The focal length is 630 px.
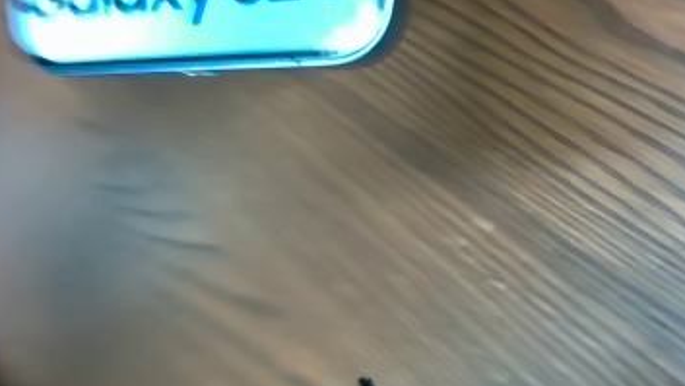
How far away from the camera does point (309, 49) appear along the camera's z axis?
86 millimetres

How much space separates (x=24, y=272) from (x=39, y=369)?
2.62 inches

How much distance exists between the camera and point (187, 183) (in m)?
0.312

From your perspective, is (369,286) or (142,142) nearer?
(369,286)

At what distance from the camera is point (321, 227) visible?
0.821 feet

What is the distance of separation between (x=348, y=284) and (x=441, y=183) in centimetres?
5.4

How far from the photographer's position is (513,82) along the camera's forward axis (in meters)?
0.204

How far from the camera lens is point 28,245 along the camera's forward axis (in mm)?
418

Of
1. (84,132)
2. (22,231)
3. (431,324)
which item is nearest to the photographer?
(431,324)

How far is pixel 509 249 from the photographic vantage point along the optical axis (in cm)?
19.6

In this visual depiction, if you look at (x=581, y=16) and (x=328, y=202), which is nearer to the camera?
(x=581, y=16)

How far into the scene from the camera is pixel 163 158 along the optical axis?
0.327 meters

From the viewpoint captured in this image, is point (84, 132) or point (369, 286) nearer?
point (369, 286)

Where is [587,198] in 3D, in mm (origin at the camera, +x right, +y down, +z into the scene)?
(72, 2, 182)

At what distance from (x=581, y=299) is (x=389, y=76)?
108mm

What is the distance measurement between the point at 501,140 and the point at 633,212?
4.8 centimetres

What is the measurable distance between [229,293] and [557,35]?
173mm

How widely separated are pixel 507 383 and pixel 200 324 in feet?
0.511

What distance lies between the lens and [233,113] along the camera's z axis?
0.968 ft

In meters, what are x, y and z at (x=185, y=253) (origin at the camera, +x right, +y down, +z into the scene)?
(-0.075, 0.029, 0.306)

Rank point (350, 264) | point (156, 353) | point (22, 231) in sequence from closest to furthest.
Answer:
point (350, 264) → point (156, 353) → point (22, 231)

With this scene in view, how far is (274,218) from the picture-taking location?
0.881 feet

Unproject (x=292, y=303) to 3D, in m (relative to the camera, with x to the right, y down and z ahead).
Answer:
(-0.020, 0.045, 0.255)
